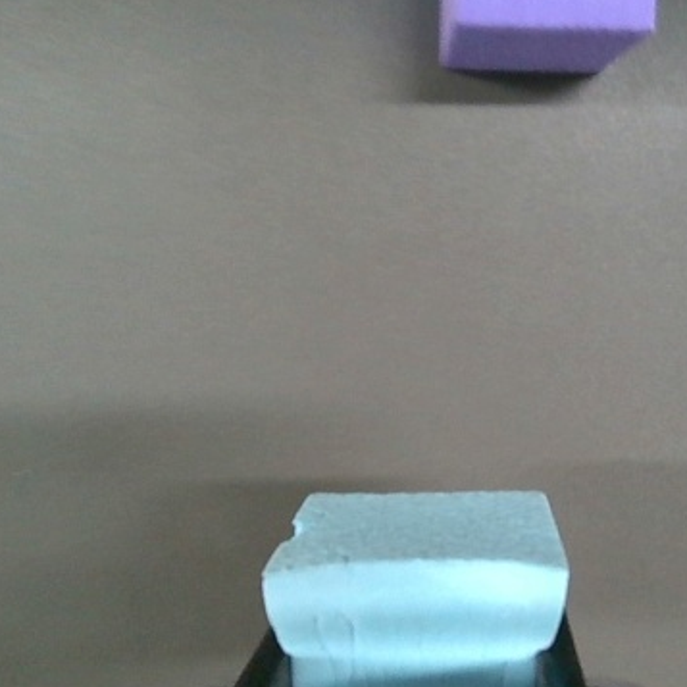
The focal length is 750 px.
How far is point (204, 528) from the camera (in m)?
0.301
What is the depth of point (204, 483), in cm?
29.7
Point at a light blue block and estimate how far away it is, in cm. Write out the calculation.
Position in the image: (414, 605)
Endpoints: (293, 671), (534, 671)
Size in pixels = 534 - 293 = 241 px
Physical size ~ 4.4 cm
Depth = focal length * physical size / size in pixels = 750 * 4.4 / 241 = 13.7 cm
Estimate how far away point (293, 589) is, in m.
0.136
